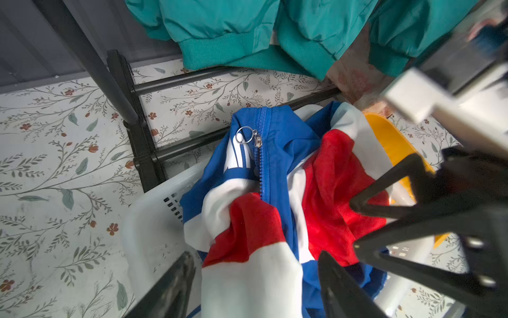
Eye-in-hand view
### Looking at this photo, what's the depth of the white perforated plastic basket located at (x=152, y=237)? A rough figure will do. Tell me briefly.
22 cm from the camera.

### Align with the white perforated plastic basket located at (x=152, y=237): left or right? Tell me briefly.
Left for the white perforated plastic basket located at (x=152, y=237).

